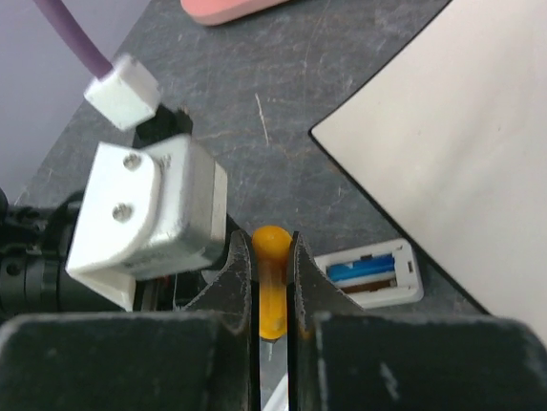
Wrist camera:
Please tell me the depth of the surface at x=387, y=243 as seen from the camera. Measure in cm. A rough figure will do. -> Roughly 23 cm from the viewpoint.
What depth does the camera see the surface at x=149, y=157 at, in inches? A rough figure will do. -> It's about 5 in away.
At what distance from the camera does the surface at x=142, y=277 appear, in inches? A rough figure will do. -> 6 in.
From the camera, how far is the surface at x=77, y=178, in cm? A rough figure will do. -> Roughly 51 cm.
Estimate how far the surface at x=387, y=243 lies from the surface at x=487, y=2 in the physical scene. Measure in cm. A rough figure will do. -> They're about 19 cm apart.
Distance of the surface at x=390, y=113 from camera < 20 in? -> Yes
